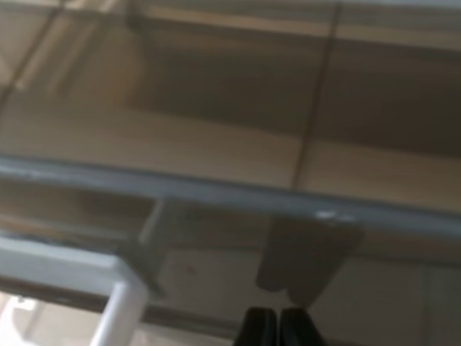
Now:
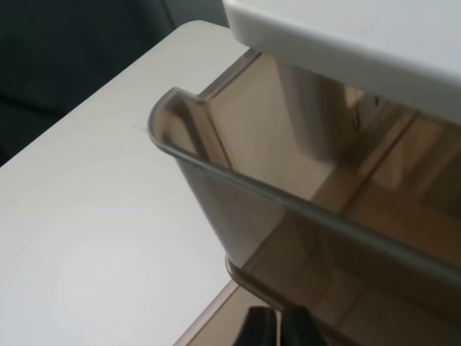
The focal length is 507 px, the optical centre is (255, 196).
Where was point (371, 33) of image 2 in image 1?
out of view
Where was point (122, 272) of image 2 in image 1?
out of view
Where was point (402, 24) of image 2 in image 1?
out of view
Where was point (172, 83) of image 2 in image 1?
out of view
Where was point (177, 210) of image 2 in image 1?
out of view
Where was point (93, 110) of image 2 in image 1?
out of view
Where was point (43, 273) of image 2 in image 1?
out of view
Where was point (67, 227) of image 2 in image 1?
out of view
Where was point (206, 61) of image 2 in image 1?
out of view
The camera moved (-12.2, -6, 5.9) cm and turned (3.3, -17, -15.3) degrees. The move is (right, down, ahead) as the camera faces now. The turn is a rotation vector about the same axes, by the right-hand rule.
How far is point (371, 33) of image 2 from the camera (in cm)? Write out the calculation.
Same point in image 1: out of view, so can't triangulate
Depth: about 14.6 cm
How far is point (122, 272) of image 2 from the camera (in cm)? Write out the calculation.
Same point in image 1: out of view, so can't triangulate
Depth: about 49.3 cm
